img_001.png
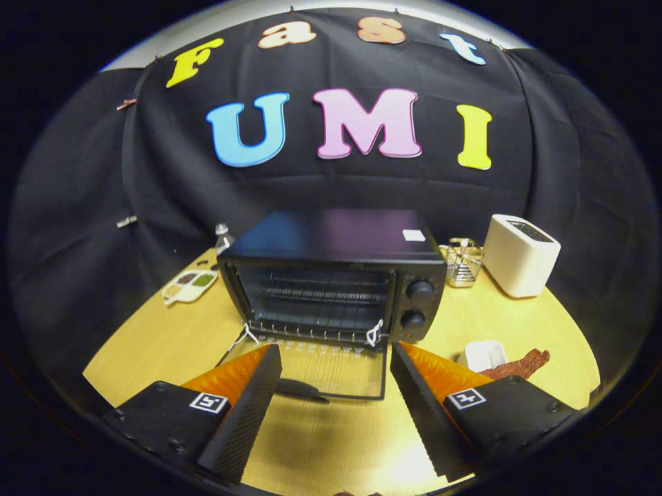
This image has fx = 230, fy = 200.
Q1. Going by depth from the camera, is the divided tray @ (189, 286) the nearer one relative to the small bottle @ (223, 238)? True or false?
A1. False.

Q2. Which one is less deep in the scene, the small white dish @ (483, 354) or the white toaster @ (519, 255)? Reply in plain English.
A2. The small white dish is closest.

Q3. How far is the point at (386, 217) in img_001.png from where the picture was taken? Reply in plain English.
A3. Close to 41.1 cm.

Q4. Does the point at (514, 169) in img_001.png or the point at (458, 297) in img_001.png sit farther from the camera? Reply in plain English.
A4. The point at (514, 169) in img_001.png.

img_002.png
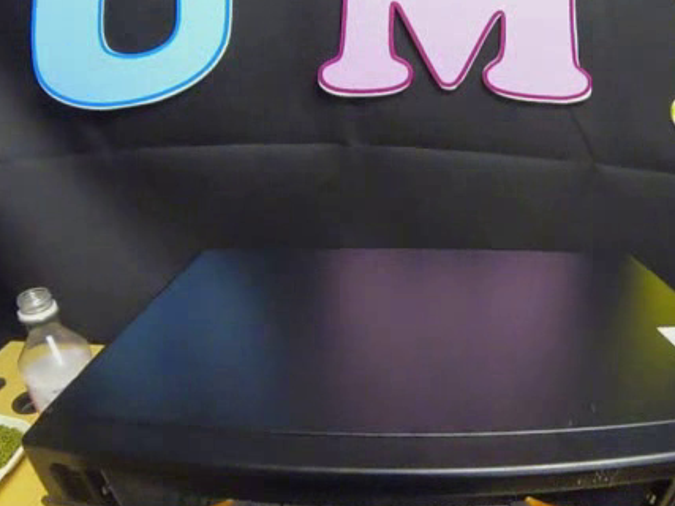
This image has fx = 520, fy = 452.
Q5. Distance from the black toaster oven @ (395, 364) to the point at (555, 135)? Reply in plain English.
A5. Estimated: 56.8 cm.

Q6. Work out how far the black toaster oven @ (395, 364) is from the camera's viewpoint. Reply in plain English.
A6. It's roughly 19.5 cm from the lens.

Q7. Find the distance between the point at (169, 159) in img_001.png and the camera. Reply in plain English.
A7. Roughly 65.8 cm from the viewpoint.

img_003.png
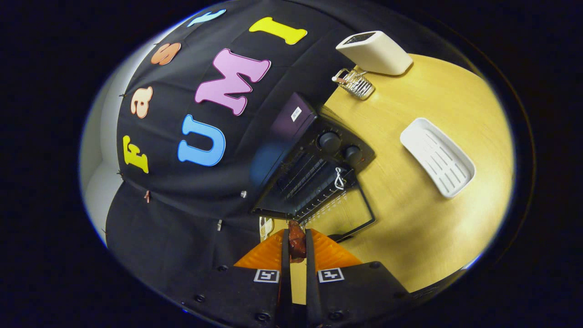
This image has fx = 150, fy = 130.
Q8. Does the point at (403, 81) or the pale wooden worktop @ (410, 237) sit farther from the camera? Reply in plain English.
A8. The point at (403, 81) is further away.

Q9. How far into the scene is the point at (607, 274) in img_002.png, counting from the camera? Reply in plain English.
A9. About 28.1 cm.

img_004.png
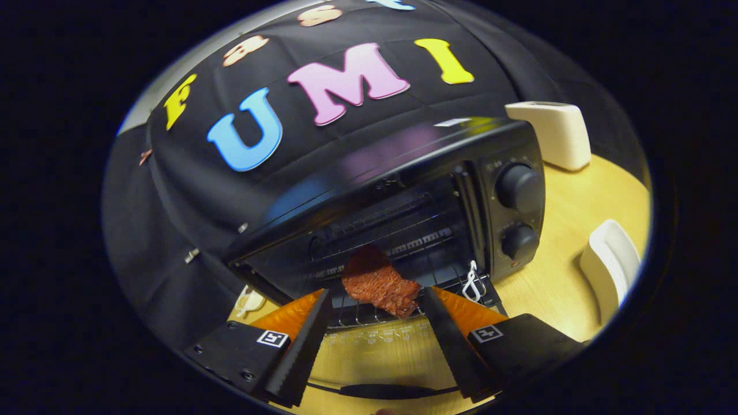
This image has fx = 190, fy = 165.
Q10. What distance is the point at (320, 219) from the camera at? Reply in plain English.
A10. Roughly 11.6 cm from the viewpoint.

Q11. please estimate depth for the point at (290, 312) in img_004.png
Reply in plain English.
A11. About 9.8 cm from the camera.

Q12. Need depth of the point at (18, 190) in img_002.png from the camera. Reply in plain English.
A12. 59.6 cm or so.

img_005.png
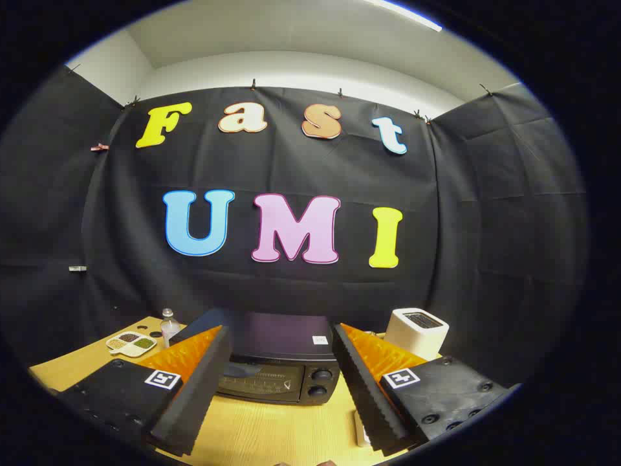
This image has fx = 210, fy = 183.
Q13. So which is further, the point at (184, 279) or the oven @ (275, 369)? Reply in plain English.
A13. The point at (184, 279), I'd say.

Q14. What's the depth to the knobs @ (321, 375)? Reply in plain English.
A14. It's roughly 28.1 cm from the lens.

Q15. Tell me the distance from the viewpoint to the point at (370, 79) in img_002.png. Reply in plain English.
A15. Maybe 61.8 cm.

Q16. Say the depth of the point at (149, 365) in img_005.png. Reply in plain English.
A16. Somewhere near 6.0 cm.

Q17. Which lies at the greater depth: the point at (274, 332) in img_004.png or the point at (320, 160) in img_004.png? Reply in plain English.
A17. The point at (320, 160) in img_004.png is further.

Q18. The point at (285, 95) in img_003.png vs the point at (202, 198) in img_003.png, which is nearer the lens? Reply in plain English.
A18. Going with the point at (285, 95) in img_003.png.

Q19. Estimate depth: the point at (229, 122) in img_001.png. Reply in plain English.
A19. About 64.1 cm from the camera.

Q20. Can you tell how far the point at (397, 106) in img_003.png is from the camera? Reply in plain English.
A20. Maybe 28.2 cm.

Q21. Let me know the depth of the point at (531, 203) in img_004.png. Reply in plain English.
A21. 10.3 cm or so.

